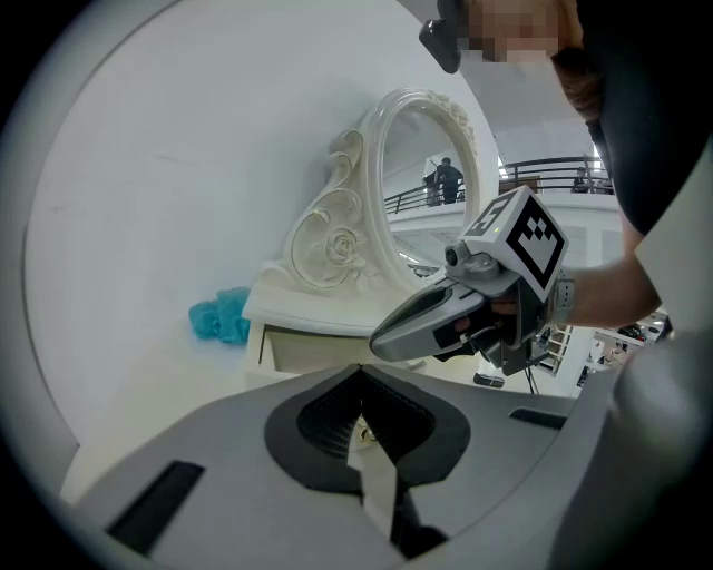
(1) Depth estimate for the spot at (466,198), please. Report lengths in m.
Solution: About 0.546m.
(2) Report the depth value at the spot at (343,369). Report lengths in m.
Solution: About 0.101m.
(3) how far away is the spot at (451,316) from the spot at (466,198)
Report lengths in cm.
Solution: About 66.3cm.
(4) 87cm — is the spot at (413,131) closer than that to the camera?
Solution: Yes.
